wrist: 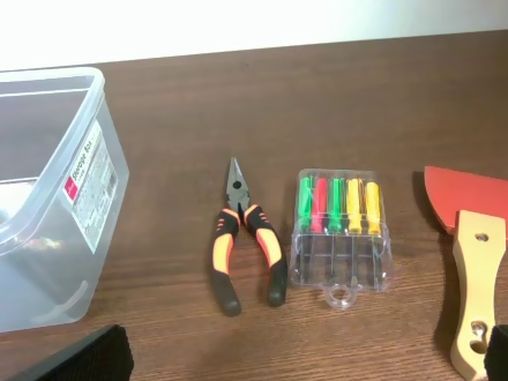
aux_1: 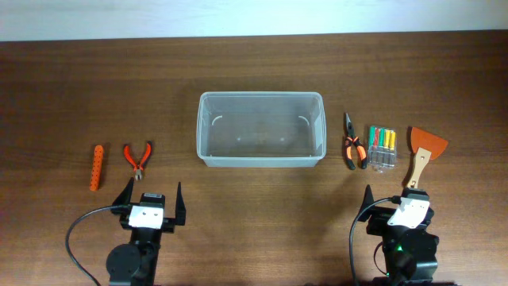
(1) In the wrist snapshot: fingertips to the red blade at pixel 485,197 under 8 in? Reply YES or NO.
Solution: NO
